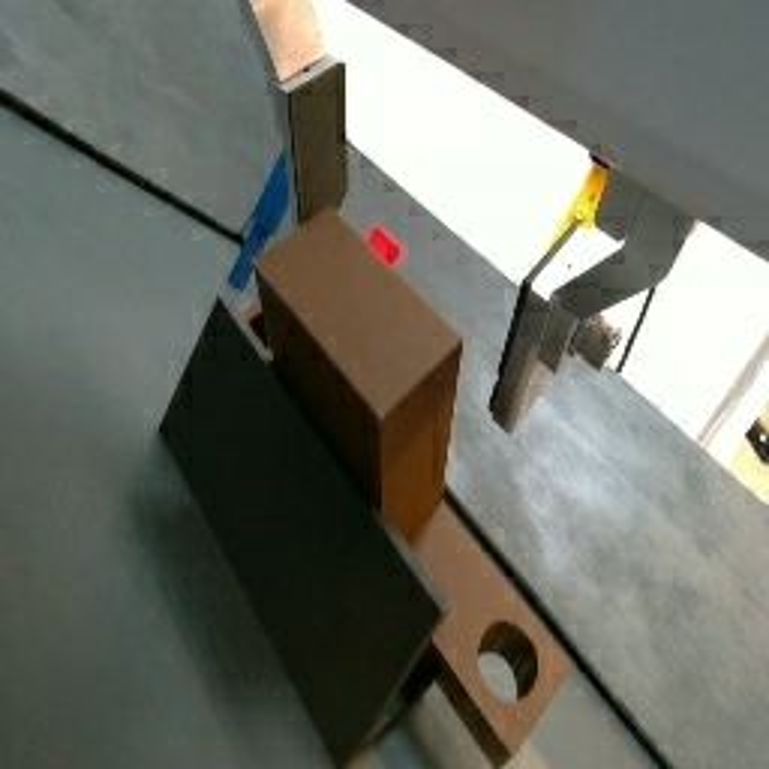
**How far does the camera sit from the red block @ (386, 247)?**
31.4 centimeters

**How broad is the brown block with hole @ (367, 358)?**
5.0 centimeters

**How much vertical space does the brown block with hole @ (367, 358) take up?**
9.1 centimeters

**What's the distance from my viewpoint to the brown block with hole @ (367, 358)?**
12.3 centimeters

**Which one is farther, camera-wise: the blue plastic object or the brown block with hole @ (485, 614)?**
the blue plastic object

